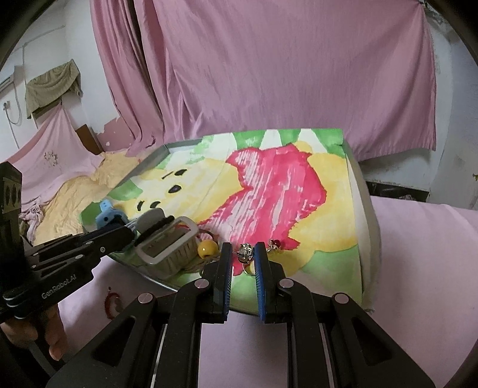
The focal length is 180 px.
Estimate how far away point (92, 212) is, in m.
0.215
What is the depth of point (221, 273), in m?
0.086
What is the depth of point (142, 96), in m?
1.074
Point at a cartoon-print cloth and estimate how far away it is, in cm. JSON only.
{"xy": [253, 186], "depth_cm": 23.5}
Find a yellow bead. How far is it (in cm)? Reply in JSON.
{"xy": [208, 248], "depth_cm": 14.8}
